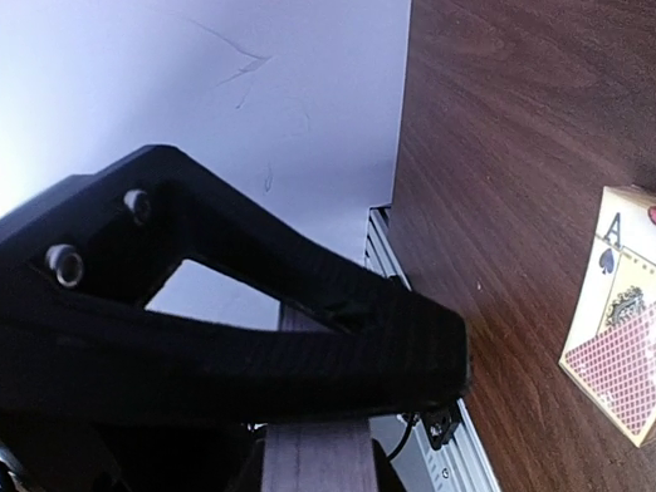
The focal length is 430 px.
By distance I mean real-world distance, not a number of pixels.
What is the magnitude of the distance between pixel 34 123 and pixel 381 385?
53.3cm

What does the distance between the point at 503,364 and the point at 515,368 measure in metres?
0.016

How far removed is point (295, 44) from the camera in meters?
0.415

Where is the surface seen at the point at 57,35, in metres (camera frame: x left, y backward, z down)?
(0.295, -0.360, -0.230)

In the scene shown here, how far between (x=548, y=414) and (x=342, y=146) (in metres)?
0.382

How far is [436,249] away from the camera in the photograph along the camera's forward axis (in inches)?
15.07

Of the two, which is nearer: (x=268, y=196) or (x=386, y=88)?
(x=386, y=88)

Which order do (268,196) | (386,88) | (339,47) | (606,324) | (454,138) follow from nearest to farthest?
(606,324) → (454,138) → (339,47) → (386,88) → (268,196)

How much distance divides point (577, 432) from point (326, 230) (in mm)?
452

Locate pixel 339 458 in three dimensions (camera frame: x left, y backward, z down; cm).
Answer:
(-0.3, -7.4, 4.0)

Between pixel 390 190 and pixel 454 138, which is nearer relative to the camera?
pixel 454 138

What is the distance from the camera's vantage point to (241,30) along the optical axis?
0.401 meters

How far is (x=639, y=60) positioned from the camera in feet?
0.448

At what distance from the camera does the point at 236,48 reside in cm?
41.3

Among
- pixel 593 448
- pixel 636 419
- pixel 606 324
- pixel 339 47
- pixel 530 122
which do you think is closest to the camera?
pixel 636 419

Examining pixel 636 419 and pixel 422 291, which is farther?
pixel 422 291

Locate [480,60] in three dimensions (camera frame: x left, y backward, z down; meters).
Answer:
(-0.108, -0.266, -0.128)

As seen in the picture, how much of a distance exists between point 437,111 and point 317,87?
16.1cm

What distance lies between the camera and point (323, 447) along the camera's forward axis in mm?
75

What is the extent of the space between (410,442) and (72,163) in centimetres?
53.7

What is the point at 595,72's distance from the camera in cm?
16.5

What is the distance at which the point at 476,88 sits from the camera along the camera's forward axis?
279 millimetres

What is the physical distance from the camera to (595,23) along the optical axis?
15.6 centimetres
